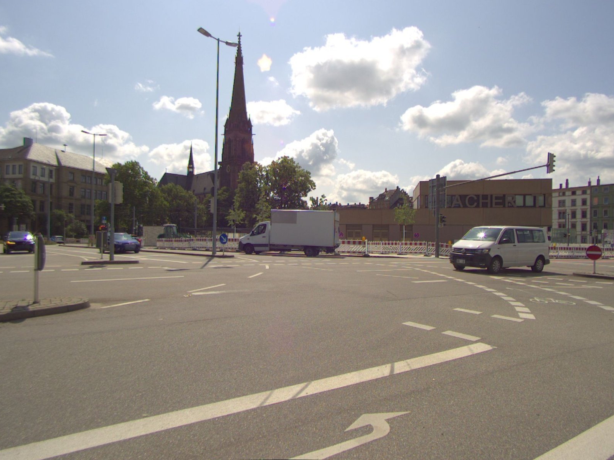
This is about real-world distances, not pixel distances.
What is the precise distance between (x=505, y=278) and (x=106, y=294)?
1209 centimetres

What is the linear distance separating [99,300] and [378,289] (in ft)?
20.8

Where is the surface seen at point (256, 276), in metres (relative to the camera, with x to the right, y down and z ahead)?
(-1.49, 1.33, 11.08)

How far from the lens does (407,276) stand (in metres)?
12.7

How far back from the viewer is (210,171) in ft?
71.4

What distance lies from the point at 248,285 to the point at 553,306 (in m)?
6.74

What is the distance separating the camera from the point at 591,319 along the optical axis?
281 inches

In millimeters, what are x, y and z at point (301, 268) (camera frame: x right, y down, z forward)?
(-219, 1365, 13825)

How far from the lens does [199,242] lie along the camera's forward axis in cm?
3483

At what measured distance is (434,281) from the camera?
11522 mm

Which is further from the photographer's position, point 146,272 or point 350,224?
point 350,224

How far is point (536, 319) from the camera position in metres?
6.85

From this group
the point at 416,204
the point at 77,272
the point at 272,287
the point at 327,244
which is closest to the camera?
the point at 272,287

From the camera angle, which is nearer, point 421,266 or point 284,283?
point 284,283

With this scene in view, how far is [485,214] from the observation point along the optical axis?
136 ft

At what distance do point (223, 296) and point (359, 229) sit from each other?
36923 millimetres

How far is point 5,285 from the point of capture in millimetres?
8278

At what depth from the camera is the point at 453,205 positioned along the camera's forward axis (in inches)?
1654

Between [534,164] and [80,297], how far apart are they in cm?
2492

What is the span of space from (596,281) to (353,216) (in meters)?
31.3

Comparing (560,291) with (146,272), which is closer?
(560,291)

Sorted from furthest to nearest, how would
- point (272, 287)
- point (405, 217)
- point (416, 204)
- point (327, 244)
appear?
point (416, 204) > point (405, 217) > point (327, 244) > point (272, 287)

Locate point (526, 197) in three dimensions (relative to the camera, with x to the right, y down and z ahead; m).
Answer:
(22.96, -3.33, 41.01)
